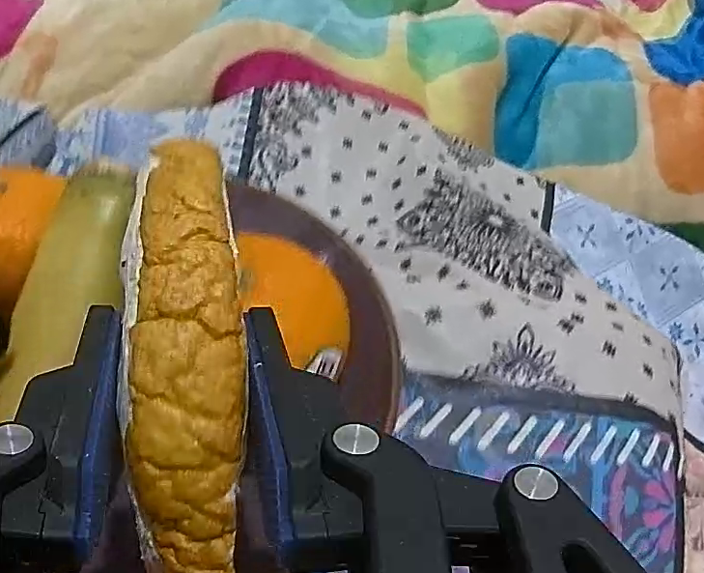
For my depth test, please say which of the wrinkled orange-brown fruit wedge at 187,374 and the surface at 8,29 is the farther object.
the surface at 8,29
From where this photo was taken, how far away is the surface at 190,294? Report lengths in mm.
about 100 mm
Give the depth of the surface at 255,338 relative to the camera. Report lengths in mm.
about 110 mm
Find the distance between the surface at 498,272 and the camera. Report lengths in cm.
about 24.1 cm
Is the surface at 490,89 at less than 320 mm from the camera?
no
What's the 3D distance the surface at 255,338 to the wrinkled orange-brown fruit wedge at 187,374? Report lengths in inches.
about 0.7 in
